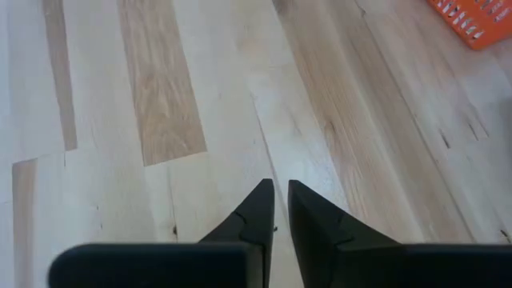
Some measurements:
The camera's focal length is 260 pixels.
Looking down the gripper's axis, the fingertips are behind the orange bin at (478, 18) by 13.4cm.
Measured left/right from the fingertips, the orange bin at (478, 18) sits 16.7cm to the right.
In the gripper's camera frame, the direction toward the orange bin at (478, 18) is up.
